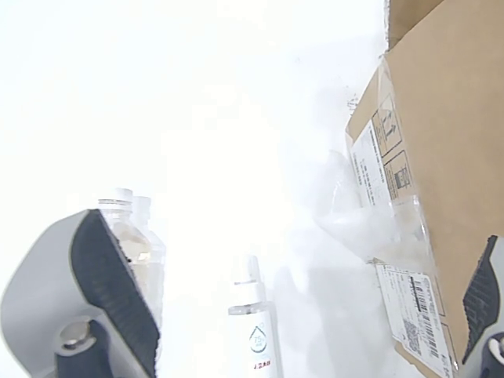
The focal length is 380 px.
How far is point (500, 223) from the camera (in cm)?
18.6
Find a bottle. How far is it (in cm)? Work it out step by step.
Location: (252, 343)
Edge pixels: (228, 337), (276, 330)
Span in pixels = sqrt((276 - 228)^2 + (337 - 330)^2) = 49 px
True span ≈ 4.4 cm
Distance from the camera = focal length * true span / span in pixels = 380 * 4.4 / 49 = 34.1 cm
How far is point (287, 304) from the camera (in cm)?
37.9
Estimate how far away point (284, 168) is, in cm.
38.7
